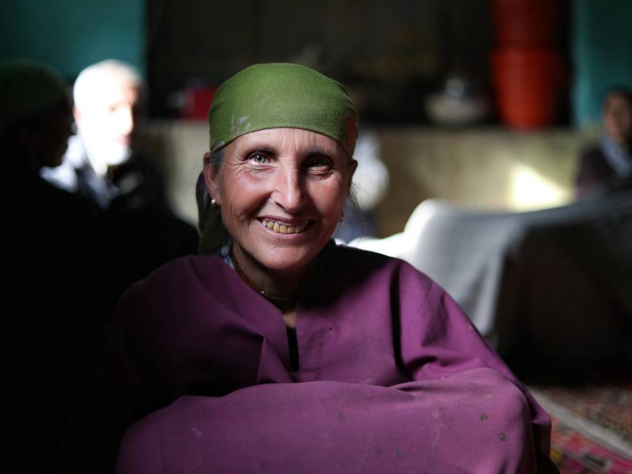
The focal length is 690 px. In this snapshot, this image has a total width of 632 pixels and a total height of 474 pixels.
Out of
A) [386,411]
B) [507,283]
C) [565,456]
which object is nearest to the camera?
[386,411]

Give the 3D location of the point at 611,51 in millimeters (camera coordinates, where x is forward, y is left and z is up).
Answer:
(6070, -2604, 1637)

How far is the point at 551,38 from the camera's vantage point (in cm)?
612

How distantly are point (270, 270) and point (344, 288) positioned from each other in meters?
0.15

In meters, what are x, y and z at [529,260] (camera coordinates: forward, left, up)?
(3.18, -0.98, -0.11)

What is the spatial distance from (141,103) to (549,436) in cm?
292

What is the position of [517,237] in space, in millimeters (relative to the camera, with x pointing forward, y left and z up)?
(3156, -920, -2)

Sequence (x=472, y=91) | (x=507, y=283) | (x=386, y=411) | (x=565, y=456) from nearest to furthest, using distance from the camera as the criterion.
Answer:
(x=386, y=411) < (x=565, y=456) < (x=507, y=283) < (x=472, y=91)

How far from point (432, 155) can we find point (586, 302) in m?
2.83

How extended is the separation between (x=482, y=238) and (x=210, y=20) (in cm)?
362

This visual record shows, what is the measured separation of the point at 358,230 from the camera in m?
1.86

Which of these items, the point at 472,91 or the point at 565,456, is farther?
the point at 472,91

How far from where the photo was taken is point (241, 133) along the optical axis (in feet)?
4.01

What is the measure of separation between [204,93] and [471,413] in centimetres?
452

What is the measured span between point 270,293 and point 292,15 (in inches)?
203

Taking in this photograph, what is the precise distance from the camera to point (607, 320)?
10.9 ft

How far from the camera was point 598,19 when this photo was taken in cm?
605

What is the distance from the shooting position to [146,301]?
4.02 ft

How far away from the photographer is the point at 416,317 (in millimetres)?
1308

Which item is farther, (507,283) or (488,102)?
(488,102)

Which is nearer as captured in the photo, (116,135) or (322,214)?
(322,214)

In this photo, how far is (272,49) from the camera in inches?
239

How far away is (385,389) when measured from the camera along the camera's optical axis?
117 centimetres
